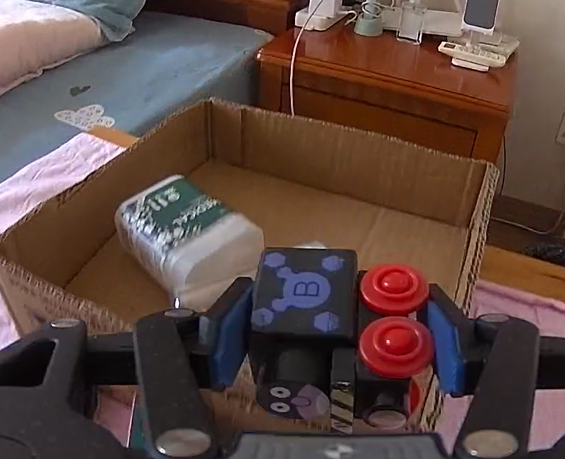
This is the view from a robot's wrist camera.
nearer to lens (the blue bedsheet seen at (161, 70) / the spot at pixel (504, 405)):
spot at pixel (504, 405)
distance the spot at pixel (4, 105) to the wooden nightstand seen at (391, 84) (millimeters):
664
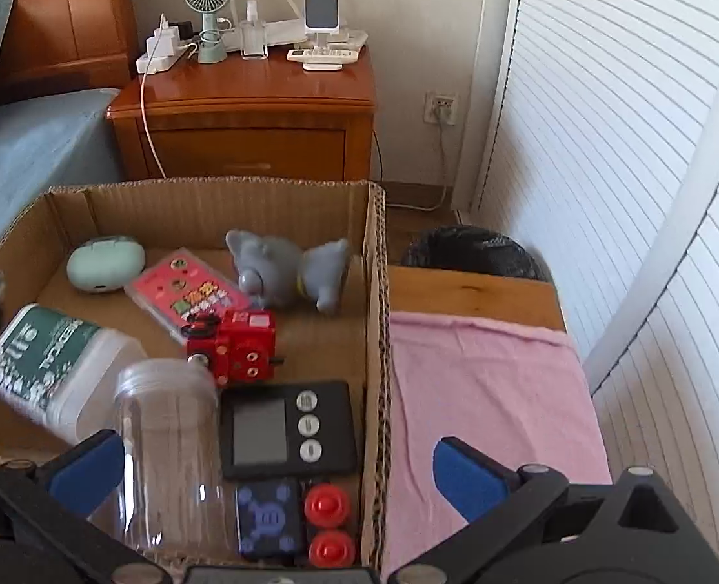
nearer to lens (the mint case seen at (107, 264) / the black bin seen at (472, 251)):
mint case
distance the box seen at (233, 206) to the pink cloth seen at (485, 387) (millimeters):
209
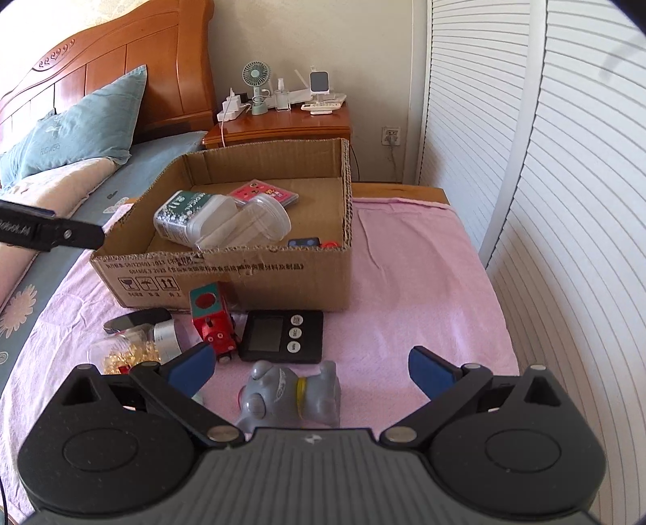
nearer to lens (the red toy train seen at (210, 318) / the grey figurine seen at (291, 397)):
grey figurine
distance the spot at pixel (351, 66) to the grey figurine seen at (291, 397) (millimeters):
1246
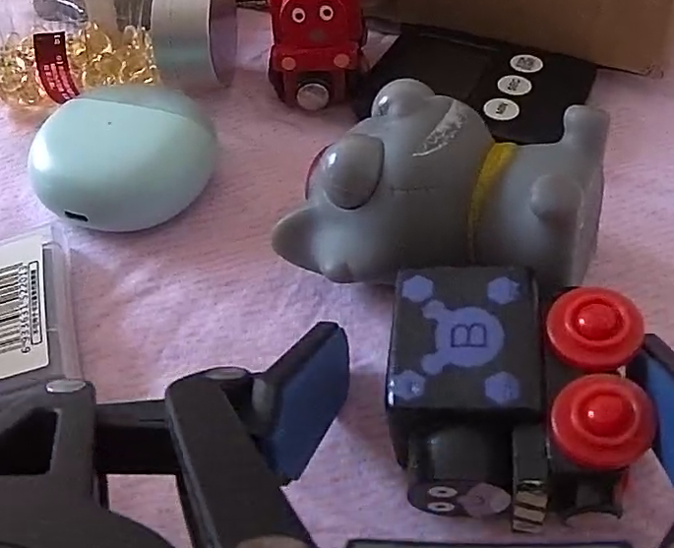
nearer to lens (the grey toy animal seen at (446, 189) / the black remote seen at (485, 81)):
grey toy animal
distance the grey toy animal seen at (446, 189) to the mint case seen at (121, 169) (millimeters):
90
